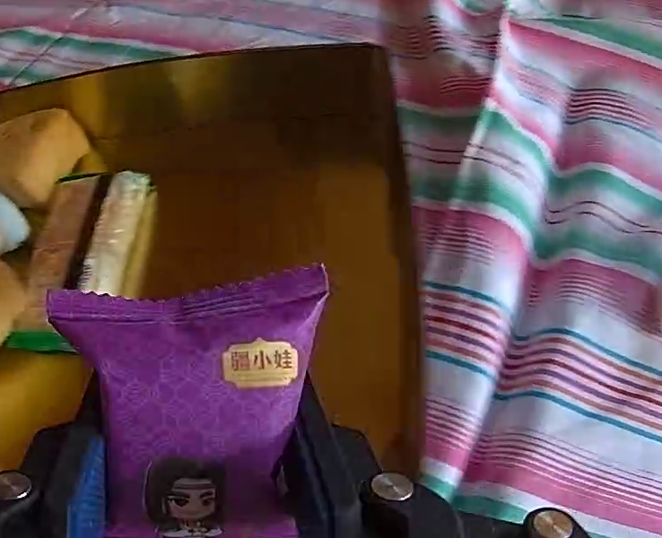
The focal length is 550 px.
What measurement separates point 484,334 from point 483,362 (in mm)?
12

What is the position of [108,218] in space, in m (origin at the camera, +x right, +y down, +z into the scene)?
(-0.112, -0.025, 0.263)

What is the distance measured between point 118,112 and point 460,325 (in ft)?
0.75

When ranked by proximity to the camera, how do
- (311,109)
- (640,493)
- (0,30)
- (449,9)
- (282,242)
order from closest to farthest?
1. (640,493)
2. (282,242)
3. (311,109)
4. (449,9)
5. (0,30)

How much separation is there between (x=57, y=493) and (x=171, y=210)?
0.23 meters

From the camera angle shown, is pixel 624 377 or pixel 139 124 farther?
pixel 139 124

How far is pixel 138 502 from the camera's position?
0.09m

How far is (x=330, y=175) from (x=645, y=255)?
0.17 m

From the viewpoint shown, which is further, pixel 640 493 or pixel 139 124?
pixel 139 124

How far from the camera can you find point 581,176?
0.28 metres

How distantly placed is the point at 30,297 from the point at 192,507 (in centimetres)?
19.1

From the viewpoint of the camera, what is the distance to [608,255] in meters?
0.25

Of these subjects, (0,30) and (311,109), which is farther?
(0,30)

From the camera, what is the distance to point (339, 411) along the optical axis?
22.5 centimetres

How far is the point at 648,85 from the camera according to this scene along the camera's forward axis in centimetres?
31.2

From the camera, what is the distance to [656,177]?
278mm

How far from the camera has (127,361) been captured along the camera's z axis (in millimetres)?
94

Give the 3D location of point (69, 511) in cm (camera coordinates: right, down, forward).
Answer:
(-3.7, 3.7, 7.0)

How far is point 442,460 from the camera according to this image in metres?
0.21

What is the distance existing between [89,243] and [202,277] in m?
0.06

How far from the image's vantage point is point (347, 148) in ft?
0.98

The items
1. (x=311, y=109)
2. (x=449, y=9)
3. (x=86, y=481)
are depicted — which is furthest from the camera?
(x=449, y=9)

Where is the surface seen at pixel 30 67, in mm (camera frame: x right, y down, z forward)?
(-240, -166, 380)
